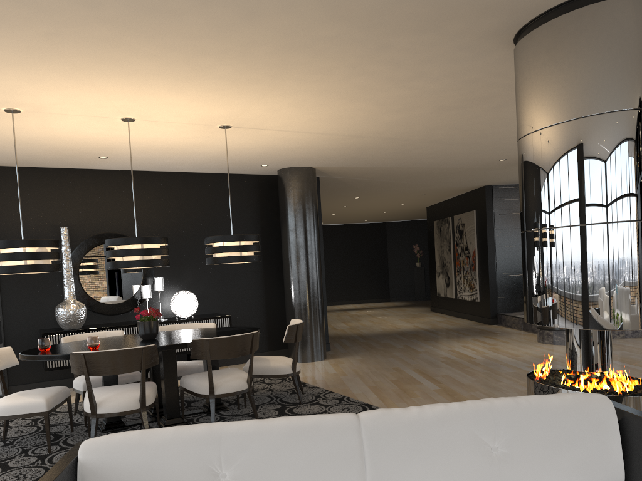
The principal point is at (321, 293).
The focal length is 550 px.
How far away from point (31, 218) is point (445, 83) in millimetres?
5088

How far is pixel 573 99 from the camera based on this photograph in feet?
10.1

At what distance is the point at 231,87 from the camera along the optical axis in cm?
422

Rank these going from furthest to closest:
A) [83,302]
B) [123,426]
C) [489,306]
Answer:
1. [489,306]
2. [83,302]
3. [123,426]

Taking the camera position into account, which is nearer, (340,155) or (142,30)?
(142,30)

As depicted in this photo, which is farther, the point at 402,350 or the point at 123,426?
the point at 402,350

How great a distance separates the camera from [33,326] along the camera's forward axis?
6.70m

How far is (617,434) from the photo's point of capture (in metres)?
2.02

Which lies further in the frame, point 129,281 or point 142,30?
point 129,281

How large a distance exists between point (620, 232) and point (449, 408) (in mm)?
1698

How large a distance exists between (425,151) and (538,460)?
5.68 meters

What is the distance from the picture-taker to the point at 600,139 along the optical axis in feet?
9.89

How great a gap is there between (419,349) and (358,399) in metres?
3.14

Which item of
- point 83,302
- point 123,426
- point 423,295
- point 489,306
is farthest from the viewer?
point 423,295

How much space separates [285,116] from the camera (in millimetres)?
5110

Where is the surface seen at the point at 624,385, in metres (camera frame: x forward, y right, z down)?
(3.14, 1.72, 0.52)

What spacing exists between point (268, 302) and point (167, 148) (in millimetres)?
2870

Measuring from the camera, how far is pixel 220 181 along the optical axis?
7819 mm

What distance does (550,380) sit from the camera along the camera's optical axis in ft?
11.7

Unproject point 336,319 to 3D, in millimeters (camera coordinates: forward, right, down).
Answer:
(13752, 397, 653)

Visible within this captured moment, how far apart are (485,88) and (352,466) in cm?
376

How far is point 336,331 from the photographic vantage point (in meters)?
11.3

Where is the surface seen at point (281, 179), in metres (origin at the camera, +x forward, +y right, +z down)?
(7.76, -0.55, -1.60)
